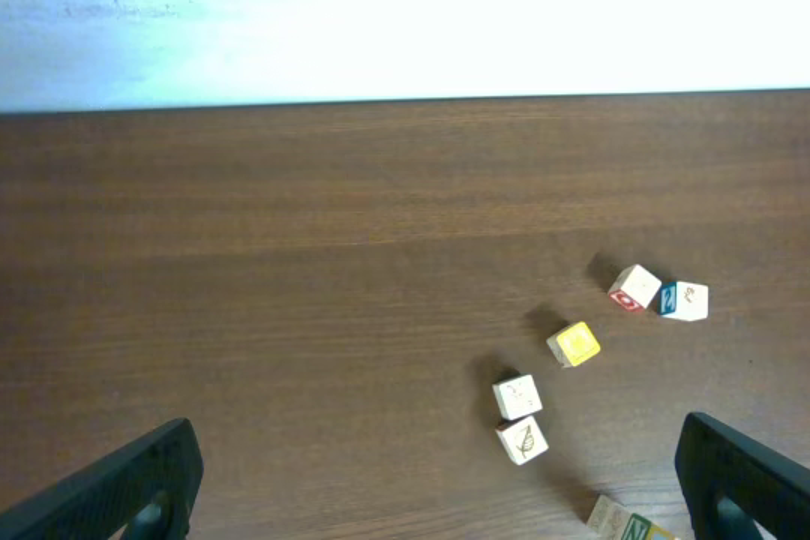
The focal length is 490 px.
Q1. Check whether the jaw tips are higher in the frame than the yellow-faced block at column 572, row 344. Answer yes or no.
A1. no

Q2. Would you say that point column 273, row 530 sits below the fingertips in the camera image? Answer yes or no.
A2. yes

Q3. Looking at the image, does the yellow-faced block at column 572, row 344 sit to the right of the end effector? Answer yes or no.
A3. yes

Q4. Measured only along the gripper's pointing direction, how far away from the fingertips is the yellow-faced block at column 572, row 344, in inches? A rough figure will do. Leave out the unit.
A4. 11

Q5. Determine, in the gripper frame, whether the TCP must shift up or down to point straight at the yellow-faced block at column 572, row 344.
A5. down

